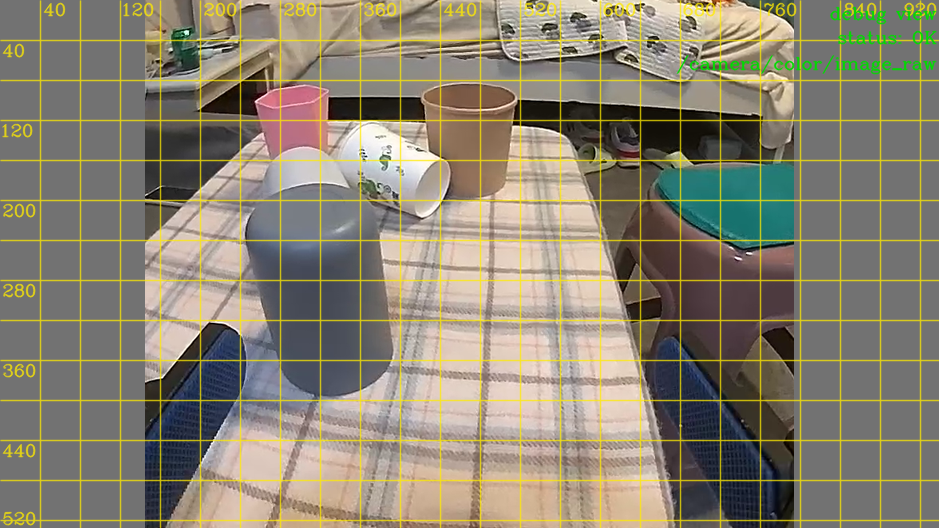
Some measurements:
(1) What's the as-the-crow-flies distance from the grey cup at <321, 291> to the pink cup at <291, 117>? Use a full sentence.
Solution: Measured point to point, the grey cup at <321, 291> and the pink cup at <291, 117> are 23.5 centimeters apart.
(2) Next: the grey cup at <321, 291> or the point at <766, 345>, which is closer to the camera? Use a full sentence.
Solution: In the depth comparison of the grey cup at <321, 291> and the point at <766, 345>, the closer one is the grey cup at <321, 291>.
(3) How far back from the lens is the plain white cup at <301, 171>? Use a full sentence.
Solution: The plain white cup at <301, 171> has a depth from the camera of 34.1 centimeters.
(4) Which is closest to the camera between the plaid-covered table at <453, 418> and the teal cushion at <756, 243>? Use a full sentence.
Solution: In the depth comparison of the plaid-covered table at <453, 418> and the teal cushion at <756, 243>, the closer one is the plaid-covered table.
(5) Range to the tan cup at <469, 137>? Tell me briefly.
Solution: The depth of the tan cup at <469, 137> is 41.3 centimeters.
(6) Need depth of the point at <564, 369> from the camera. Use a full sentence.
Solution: The point at <564, 369> lies at roughly 28.3 centimeters from the camera.
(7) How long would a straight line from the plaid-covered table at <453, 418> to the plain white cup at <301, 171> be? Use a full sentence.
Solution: The plaid-covered table at <453, 418> and the plain white cup at <301, 171> sit about 20.7 centimeters from each other.
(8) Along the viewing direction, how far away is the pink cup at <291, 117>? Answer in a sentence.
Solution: The distance from the camera to the pink cup at <291, 117> comes out to 39.4 centimeters.
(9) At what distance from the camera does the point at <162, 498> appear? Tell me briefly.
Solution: The camera depth at the point at <162, 498> is 6.7 centimeters.
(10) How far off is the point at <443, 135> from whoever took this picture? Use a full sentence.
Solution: The point at <443, 135> appears at a camera distance of 41.8 centimeters.
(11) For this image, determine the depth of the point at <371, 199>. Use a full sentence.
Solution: The distance from the camera to the point at <371, 199> is 41.9 centimeters.
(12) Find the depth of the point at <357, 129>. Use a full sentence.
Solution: The camera is separated from the point at <357, 129> by 40.8 centimeters.
